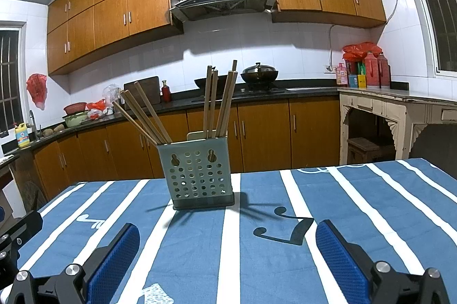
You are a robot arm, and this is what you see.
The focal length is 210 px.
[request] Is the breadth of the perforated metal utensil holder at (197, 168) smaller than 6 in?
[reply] Yes.
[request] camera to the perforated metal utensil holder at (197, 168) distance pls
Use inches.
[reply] Maybe 15.4 in.
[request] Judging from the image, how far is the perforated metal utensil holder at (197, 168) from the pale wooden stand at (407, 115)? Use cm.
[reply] 87.7 cm or so.
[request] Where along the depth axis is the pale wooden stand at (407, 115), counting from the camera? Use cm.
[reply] Looks like 64.2 cm.
